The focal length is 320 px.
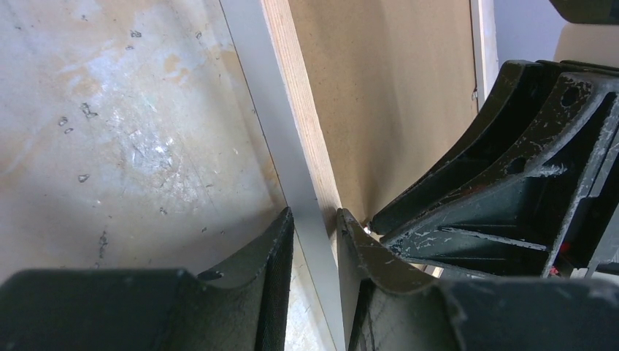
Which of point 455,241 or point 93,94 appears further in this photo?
point 455,241

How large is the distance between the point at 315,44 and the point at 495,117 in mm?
101

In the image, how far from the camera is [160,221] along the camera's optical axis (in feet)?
0.349

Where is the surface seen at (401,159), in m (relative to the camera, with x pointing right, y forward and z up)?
(0.064, 0.232, 0.012)

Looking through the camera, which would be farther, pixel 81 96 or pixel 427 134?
pixel 427 134

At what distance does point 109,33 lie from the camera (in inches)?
3.63

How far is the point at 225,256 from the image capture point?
0.416 feet

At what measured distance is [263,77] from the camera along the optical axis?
12.6cm

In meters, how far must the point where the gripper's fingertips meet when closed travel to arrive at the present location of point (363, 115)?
0.073

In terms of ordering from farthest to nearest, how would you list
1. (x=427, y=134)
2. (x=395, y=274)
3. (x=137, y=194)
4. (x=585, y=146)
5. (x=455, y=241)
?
(x=427, y=134) → (x=455, y=241) → (x=585, y=146) → (x=137, y=194) → (x=395, y=274)

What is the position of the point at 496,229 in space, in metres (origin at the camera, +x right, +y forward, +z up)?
(0.090, 0.155, -0.027)

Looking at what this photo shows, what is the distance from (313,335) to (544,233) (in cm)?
12.7

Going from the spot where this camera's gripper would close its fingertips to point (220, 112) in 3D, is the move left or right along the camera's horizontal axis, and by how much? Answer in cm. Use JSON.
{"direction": "left", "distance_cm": 3.7}

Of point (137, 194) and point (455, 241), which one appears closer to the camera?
point (137, 194)

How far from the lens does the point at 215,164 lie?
12.2 centimetres

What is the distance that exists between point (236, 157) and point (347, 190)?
0.073 metres

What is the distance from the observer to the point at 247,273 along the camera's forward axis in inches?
2.95

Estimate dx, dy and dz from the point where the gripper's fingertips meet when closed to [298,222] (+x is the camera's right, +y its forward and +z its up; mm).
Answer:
(-8, 5, -4)

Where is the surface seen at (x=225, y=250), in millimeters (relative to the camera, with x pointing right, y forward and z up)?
(-36, 127, -30)

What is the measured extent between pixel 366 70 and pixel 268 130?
8.3cm

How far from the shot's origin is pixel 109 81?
0.093 m

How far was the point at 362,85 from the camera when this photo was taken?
185 millimetres

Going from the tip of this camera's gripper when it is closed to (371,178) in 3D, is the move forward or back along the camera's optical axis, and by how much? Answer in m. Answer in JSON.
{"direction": "forward", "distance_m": 0.051}

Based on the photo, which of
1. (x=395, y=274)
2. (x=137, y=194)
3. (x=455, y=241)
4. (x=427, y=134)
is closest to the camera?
(x=395, y=274)

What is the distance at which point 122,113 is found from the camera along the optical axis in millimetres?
96

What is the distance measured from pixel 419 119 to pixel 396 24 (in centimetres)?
7.6

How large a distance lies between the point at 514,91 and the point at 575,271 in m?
0.092
